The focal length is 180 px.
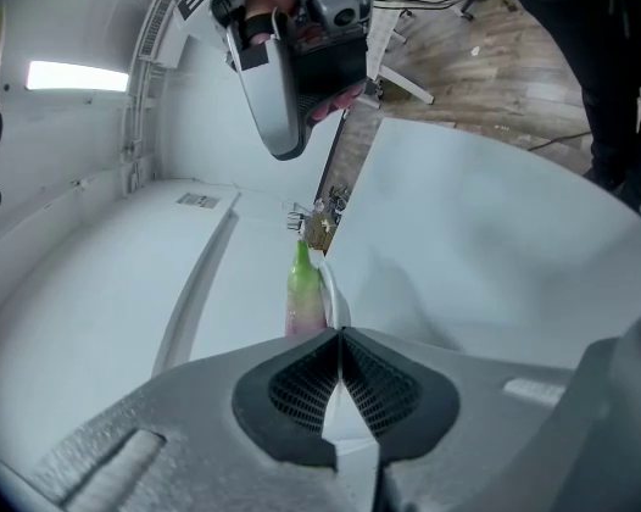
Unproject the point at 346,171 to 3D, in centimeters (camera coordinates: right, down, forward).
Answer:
(34.5, -116.4, 233.8)

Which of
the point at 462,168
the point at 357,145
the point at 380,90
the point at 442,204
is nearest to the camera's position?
the point at 462,168

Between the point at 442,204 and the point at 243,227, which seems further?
the point at 243,227

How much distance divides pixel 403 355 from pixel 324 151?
3.313 metres

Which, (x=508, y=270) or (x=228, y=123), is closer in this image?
(x=508, y=270)

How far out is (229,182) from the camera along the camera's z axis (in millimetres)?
2893

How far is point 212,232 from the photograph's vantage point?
6.389 feet

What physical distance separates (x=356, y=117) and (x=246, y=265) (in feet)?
8.034

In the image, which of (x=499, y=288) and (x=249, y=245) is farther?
(x=249, y=245)

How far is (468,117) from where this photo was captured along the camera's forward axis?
67.3cm

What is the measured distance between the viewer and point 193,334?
117.6 centimetres

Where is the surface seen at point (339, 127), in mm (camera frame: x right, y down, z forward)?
(271, -2126, 2602)

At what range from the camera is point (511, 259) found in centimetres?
8.2

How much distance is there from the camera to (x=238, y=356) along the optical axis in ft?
0.243

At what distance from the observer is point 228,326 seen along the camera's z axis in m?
1.334

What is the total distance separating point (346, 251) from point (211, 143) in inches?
130.80

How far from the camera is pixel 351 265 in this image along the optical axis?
11.71 inches

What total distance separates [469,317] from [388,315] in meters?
0.099

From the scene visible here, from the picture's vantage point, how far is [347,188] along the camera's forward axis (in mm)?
2240

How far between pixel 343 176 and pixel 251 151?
1.574m

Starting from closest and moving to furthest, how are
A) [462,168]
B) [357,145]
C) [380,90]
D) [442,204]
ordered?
[462,168], [442,204], [380,90], [357,145]

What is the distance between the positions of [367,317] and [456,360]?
17.9 centimetres

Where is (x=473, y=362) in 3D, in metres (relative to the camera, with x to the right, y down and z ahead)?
(0.065, 0.049, 0.060)
